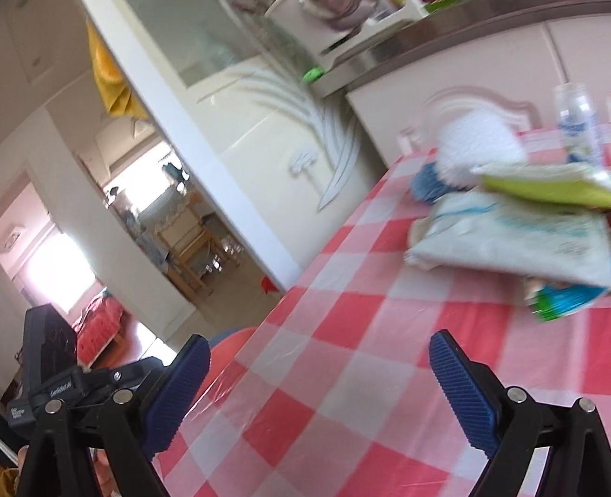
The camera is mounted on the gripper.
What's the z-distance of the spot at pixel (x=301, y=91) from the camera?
21.5 in
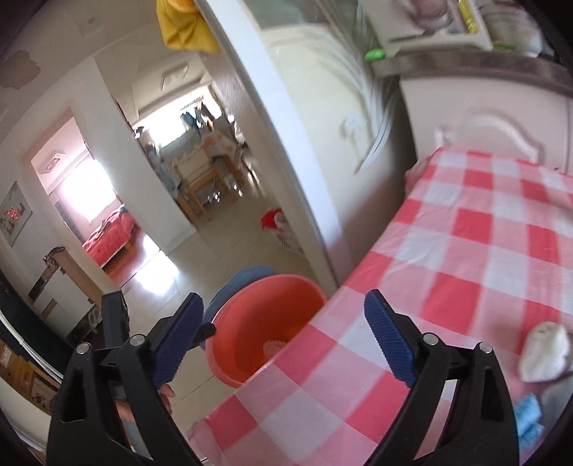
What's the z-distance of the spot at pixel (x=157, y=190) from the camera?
74.7 in
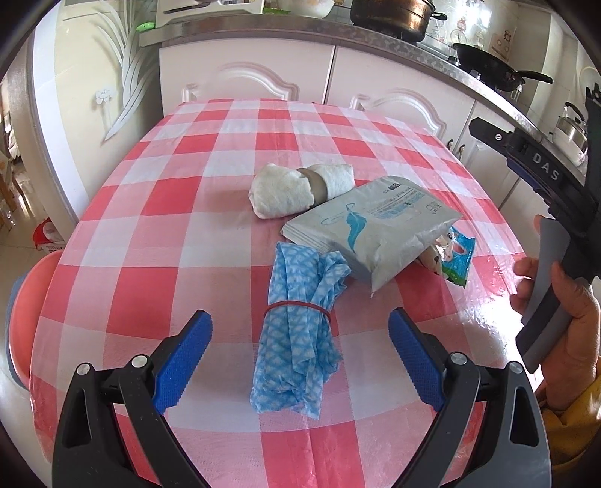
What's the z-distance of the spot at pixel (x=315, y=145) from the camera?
11.6 in
